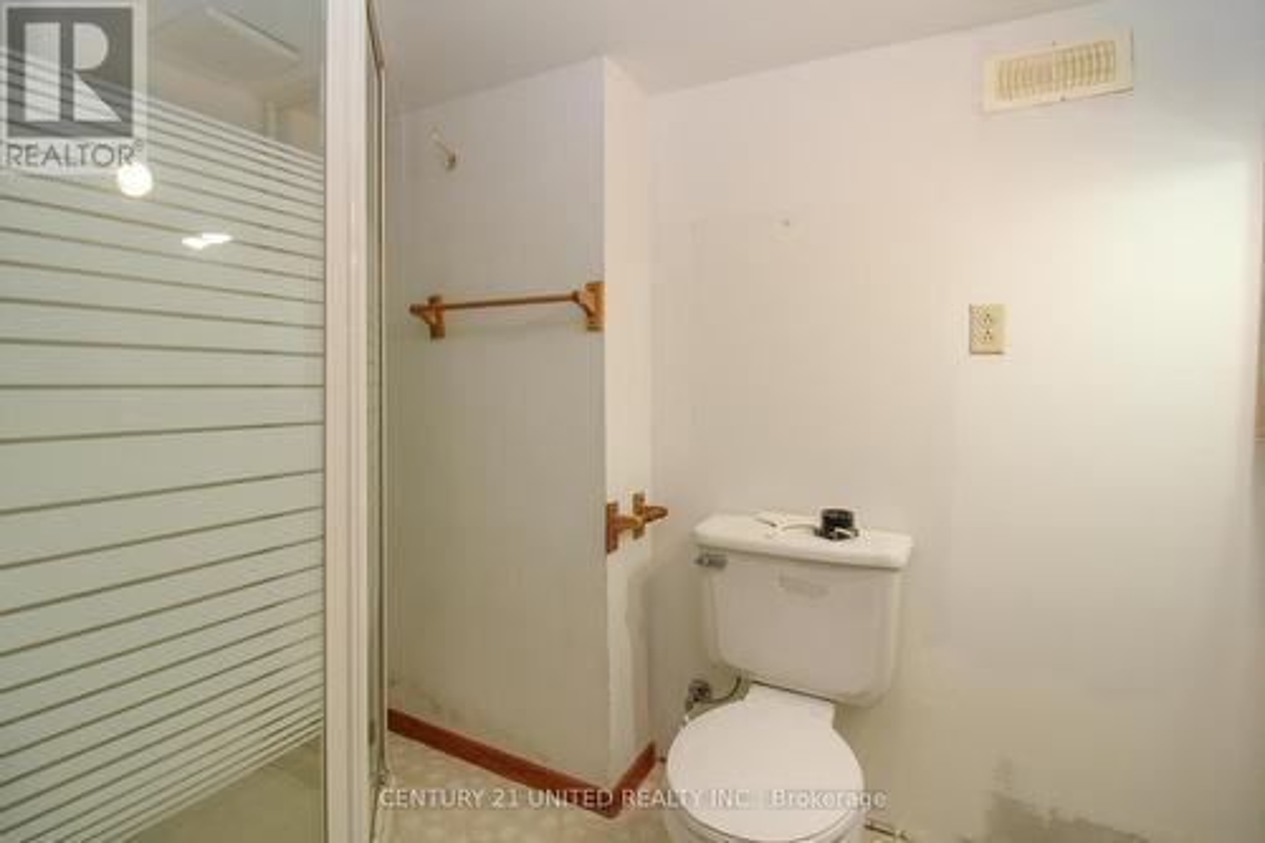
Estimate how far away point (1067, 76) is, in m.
1.25
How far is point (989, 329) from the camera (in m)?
1.32
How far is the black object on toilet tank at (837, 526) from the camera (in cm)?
136.9
